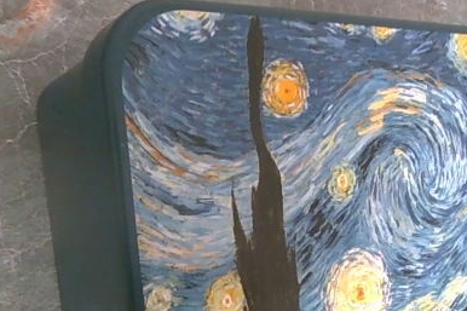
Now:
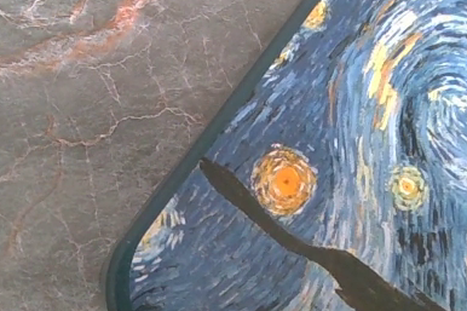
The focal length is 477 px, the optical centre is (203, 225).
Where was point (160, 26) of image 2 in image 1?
[78, 21]
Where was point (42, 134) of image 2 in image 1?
out of view
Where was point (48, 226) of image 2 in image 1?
out of view
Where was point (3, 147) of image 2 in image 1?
out of view
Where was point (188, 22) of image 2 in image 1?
[108, 20]
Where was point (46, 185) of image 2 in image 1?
out of view
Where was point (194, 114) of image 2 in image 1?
hidden
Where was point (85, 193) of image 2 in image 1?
out of view
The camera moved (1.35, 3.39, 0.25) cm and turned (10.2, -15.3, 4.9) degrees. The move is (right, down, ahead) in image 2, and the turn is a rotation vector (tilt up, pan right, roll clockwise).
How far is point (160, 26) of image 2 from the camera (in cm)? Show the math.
Same point in image 1: (78, 21)
Lens distortion: small
Corrected for the turn = (78, 21) rotated by (-10.2, 15.3, -4.9) degrees = (200, 126)
Parallax in y = 126 − 26 = 100 px
Pixels from centre = 126 − 225 = -99 px
Depth = (focal length × move down − pixels from centre × move ahead) ÷ parallax = (477 × 3.39 − (-99) × 0.25) ÷ 100 = (1617.03 − (-24.75)) ÷ 100 = 1641.78 ÷ 100 = 16.4 cm
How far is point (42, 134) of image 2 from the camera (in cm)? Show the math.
Same point in image 1: out of view, so can't triangulate
Depth by eye ≈ 15.1 cm
